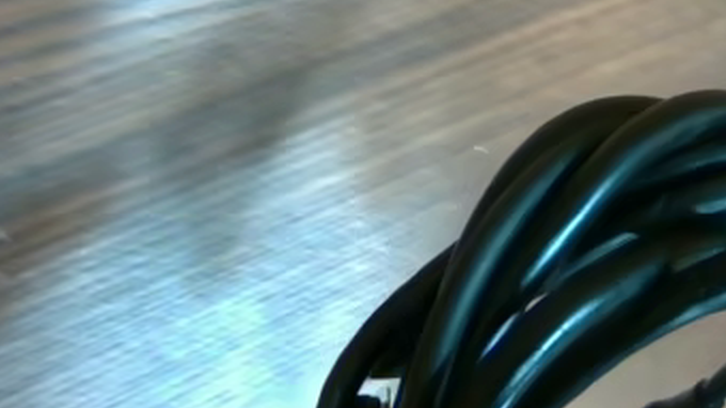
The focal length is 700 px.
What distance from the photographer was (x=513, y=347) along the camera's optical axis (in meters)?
0.08

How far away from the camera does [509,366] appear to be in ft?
0.25

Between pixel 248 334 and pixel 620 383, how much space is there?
0.532 ft

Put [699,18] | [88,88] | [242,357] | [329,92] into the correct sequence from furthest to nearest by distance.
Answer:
[699,18]
[242,357]
[329,92]
[88,88]

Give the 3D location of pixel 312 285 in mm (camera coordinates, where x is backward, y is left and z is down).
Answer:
(-203, 14, 23)

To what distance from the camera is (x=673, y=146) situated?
8.4 cm

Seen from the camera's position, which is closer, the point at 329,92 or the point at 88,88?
the point at 88,88

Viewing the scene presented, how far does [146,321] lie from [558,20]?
5.66 inches

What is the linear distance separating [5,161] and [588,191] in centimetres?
13.2

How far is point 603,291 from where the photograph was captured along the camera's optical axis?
78mm

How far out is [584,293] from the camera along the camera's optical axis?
78 millimetres

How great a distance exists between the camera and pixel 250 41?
17.0 cm

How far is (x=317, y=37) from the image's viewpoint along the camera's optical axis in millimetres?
176

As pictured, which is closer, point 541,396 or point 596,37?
point 541,396

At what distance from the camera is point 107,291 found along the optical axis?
180mm

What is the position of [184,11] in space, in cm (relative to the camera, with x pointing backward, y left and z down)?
(-16.2, 4.0, -4.4)

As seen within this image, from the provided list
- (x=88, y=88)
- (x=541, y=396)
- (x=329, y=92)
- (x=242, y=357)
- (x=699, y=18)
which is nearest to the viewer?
(x=541, y=396)

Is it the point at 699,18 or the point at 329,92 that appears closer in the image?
the point at 329,92

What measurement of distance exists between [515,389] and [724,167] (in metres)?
0.04

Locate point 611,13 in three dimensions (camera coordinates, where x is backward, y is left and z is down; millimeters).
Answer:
(-209, -78, -59)

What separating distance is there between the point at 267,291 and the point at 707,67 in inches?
6.64

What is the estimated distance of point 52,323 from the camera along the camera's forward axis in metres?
0.18
